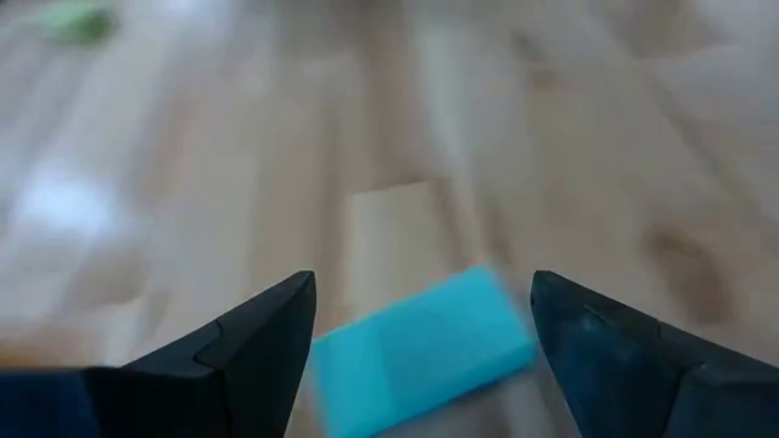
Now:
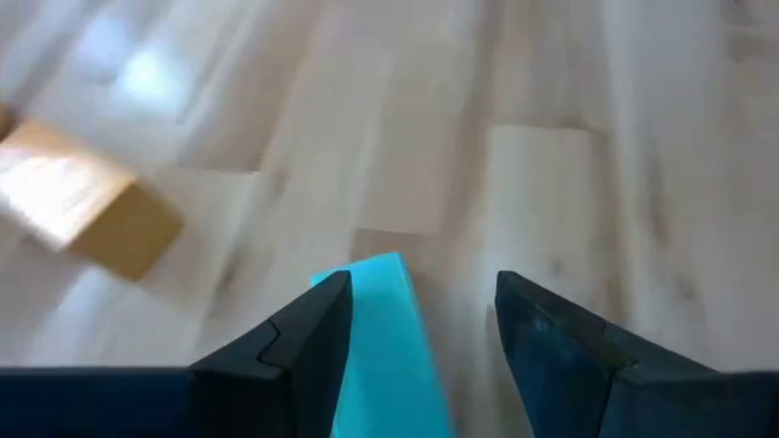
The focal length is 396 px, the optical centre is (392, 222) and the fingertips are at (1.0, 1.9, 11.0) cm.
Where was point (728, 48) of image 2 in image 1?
[527, 84]
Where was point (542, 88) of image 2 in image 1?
[386, 152]
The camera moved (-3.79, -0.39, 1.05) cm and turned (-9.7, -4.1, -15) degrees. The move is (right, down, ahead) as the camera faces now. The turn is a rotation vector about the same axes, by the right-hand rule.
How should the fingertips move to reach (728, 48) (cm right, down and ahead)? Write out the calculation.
Match in image 1: (527, 84)
Lens distortion: small
Without the rotation = (527, 84) rotated by (9.7, 4.1, 15) degrees = (614, 47)
Disparity in x = 614 − 728 = -114 px
Pixels from centre = 614 − 392 = 222 px
Depth = (focal length × move right − pixels from centre × move ahead) ÷ disparity = (396 × (-3.79) − 222 × 1.05) ÷ (-114) = (-1500.84 − 233.1) ÷ (-114) = -1733.94 ÷ (-114) = 15.2 cm
Right of the camera ≈ 13.1 cm
Down from the camera ≈ -6.8 cm
From the fingertips = (right, down, depth) − fingertips = (13.1, -6.8, 15.2) − (1.0, 1.9, 11.0) = (12.1, -8.7, 4.2) cm
If I closed now, would that point be between the fingertips? no
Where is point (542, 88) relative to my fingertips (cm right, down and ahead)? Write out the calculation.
Match in image 1: (386, 152)
Lens distortion: small
Without the rotation = (386, 152) rotated by (9.7, 4.1, 15) degrees = (443, 85)
Disparity in x = 443 − 542 = -99 px
Pixels from centre = 443 − 392 = 51 px
Depth = (focal length × move right − pixels from centre × move ahead) ÷ disparity = (396 × (-3.79) − 51 × 1.05) ÷ (-99) = (-1500.84 − 53.55) ÷ (-99) = -1554.39 ÷ (-99) = 15.7 cm
Right of the camera = (x − centre x) × depth ÷ focal length = (542 − 392) × 15.7 ÷ 396 = 5.9 cm
Down from the camera = (y − centre y) × depth ÷ focal length = (88 − 222) × 15.7 ÷ 396 = -5.3 cm
From the fingertips = (right, down, depth) − fingertips = (5.9, -5.3, 15.7) − (1.0, 1.9, 11.0) = (4.9, -7.2, 4.7) cm
If I closed now, would that point be between the fingertips? no
